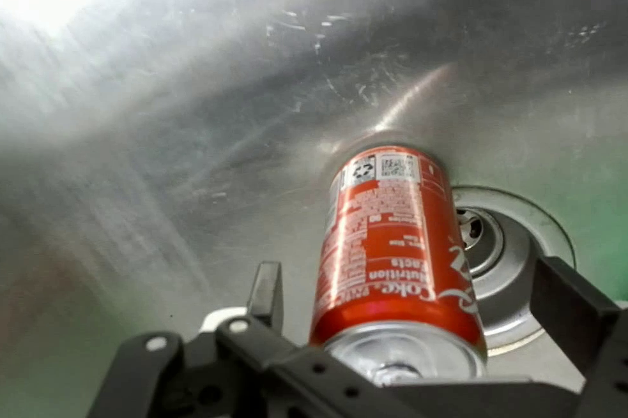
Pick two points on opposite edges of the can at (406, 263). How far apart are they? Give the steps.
Actual size ≈ 4.9 cm
Endpoints: (319, 270), (465, 259)
Size in pixels = √((465 - 319)² + (270 - 259)²) = 146 px
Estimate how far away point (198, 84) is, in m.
0.199
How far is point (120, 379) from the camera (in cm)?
9.6
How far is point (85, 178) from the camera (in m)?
0.222
